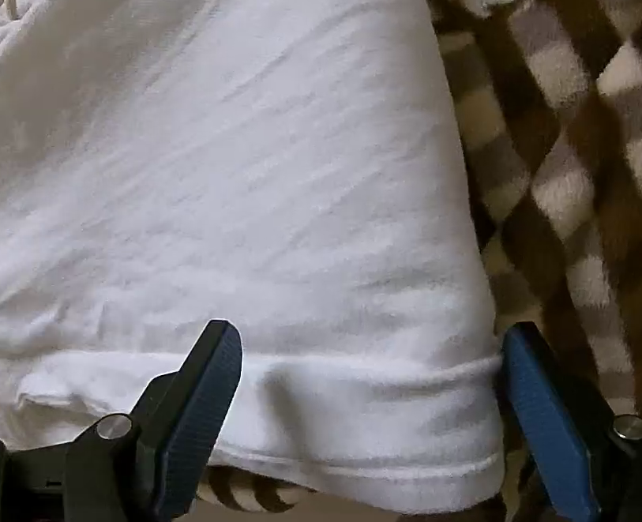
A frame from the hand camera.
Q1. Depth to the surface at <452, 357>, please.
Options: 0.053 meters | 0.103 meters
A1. 0.103 meters

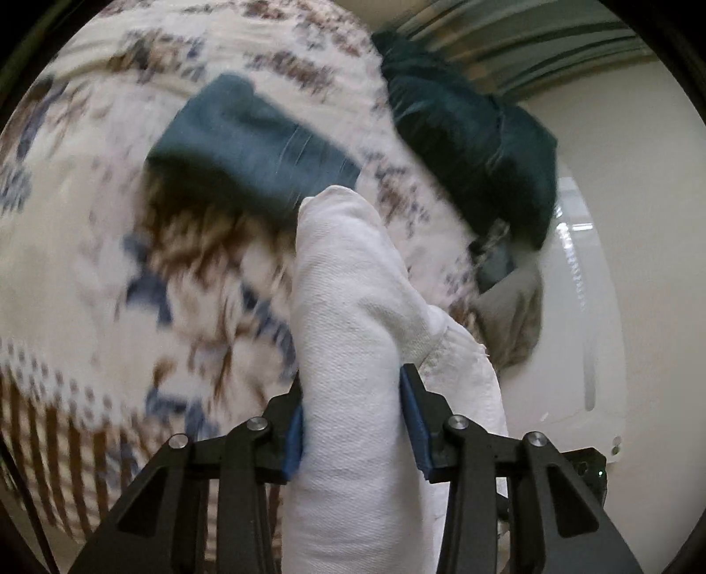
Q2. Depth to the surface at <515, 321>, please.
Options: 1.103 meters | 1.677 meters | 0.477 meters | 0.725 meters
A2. 0.725 meters

